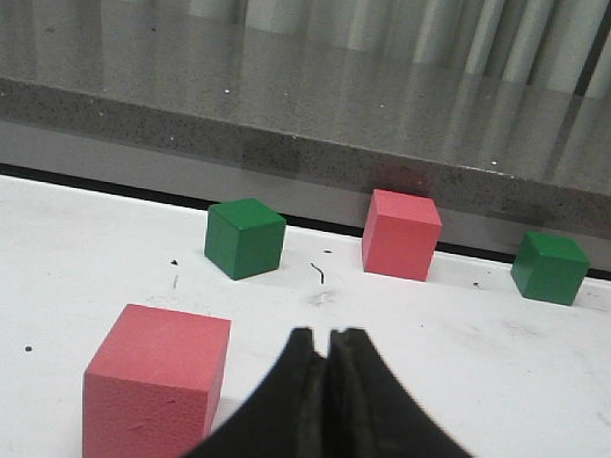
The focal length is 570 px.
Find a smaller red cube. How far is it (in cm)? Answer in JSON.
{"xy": [405, 225], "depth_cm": 50.3}
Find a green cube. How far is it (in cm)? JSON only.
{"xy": [245, 235], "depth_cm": 45.6}
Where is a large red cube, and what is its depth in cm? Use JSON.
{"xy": [154, 375], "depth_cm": 27.1}
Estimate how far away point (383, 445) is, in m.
0.075
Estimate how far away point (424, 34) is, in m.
1.086
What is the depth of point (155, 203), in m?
0.566
